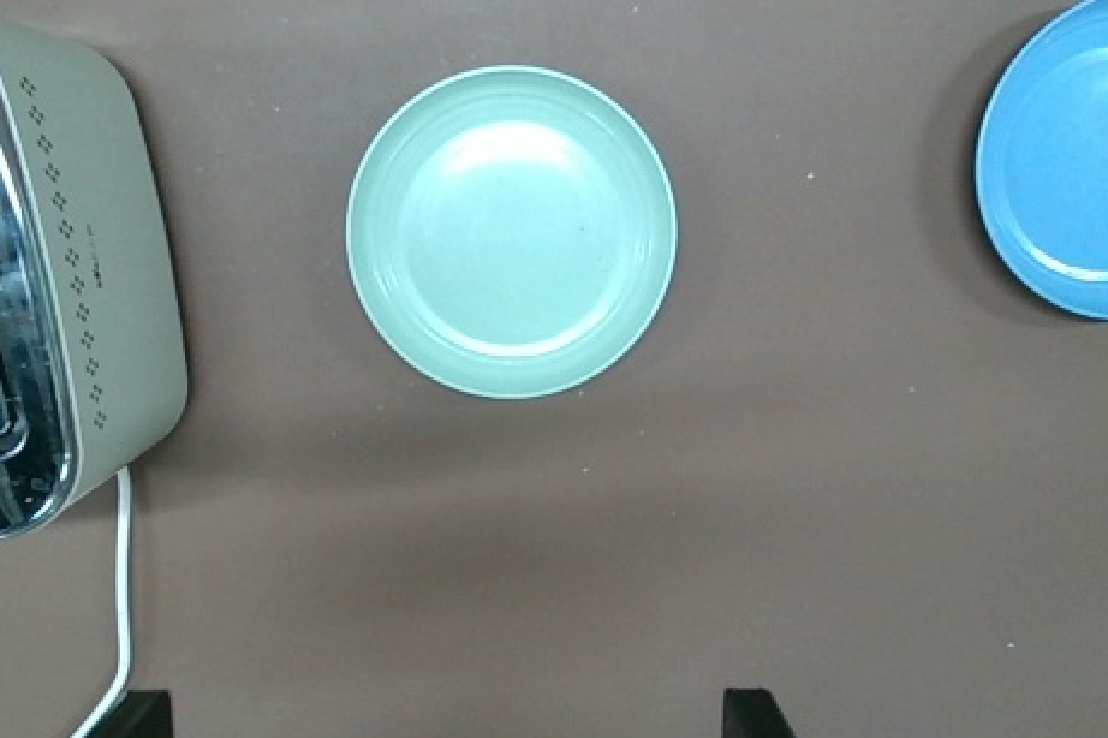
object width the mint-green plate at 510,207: 7.8 in
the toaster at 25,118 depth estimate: 16.4 in
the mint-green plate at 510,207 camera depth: 22.6 in
